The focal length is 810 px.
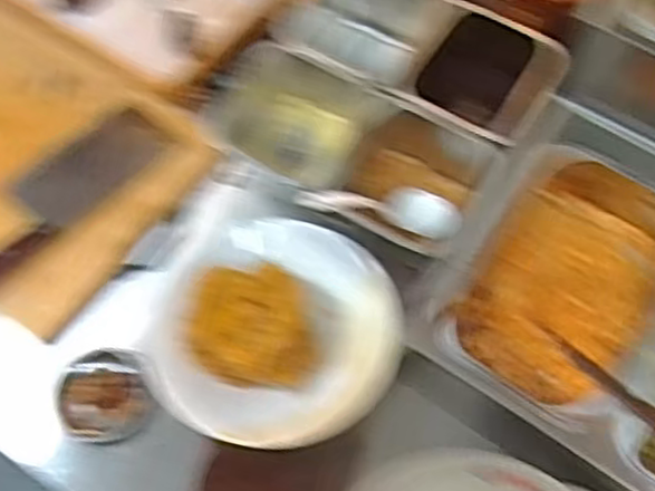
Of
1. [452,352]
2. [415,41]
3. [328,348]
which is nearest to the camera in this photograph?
[452,352]

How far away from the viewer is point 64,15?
41.25 inches

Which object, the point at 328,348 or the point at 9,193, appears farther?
the point at 9,193

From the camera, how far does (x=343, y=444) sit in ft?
2.509

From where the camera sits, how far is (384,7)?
891 mm

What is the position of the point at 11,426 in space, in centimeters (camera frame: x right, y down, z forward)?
(-31.4, 18.0, 81.8)

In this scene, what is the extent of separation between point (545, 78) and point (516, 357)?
0.927 feet

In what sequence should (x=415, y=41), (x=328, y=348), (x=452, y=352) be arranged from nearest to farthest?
(x=452, y=352) < (x=328, y=348) < (x=415, y=41)

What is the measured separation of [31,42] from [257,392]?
1.847ft

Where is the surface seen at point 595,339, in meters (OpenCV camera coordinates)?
(0.248, 0.087, 0.736)

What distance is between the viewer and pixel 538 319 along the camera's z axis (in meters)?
0.752

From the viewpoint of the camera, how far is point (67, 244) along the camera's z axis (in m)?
0.888

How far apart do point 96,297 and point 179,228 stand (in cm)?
11.6

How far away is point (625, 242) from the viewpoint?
784 millimetres

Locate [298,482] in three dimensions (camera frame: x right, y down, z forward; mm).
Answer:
(-27, 223, 761)

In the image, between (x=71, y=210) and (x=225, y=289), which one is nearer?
(x=225, y=289)

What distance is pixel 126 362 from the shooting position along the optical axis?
2.720 ft

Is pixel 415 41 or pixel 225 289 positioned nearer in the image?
pixel 225 289

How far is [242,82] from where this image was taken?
0.880 meters

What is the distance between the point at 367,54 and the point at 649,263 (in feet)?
1.287

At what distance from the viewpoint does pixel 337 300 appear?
815mm

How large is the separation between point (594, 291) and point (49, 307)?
0.560 meters

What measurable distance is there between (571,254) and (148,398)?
439 millimetres
